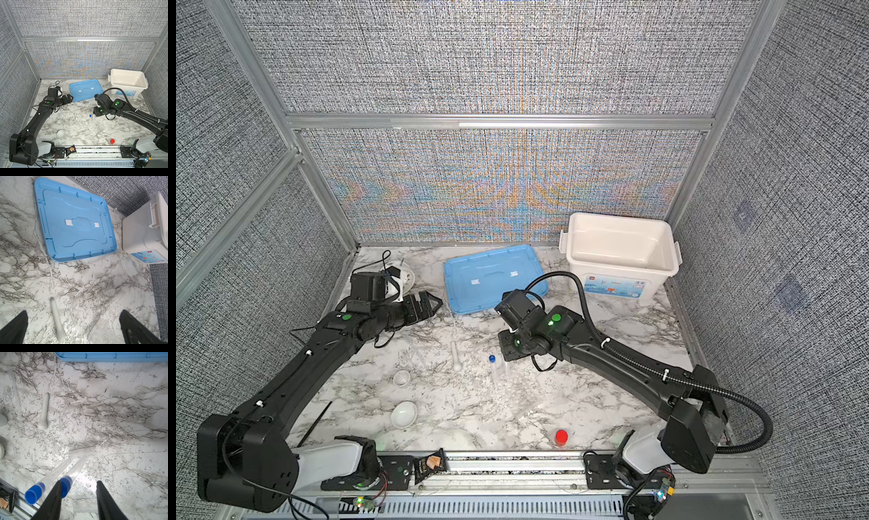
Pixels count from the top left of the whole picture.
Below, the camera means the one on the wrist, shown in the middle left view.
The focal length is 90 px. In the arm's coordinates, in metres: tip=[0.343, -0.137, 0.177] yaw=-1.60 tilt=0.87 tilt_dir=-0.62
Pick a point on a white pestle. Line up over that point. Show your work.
White pestle: pixel (58, 321)
Spot straight below the gripper: (34, 298)
Gap right in the image ≈ 0.059 m
Gap up in the image ≈ -0.056 m
Image right, in the arm's axes = (cos(yaw), sin(yaw)) = (cos(-1.60), sin(-1.60)) = (-0.029, -1.000)
Image up, in the arm's axes = (-sin(yaw), cos(yaw)) = (1.000, -0.029)
Move = gap right × image right + gap up × image up = 0.059 × (-0.029, -1.000) + (-0.056) × (1.000, -0.029) = (-0.058, -0.057) m
New position = tip + move = (0.343, -0.137) + (-0.058, -0.057) = (0.285, -0.194) m
Length of the move = √((-0.058)² + (-0.057)²) = 0.081 m
Lined up already (within 0.02 m)? 0.081 ≥ 0.02, so no
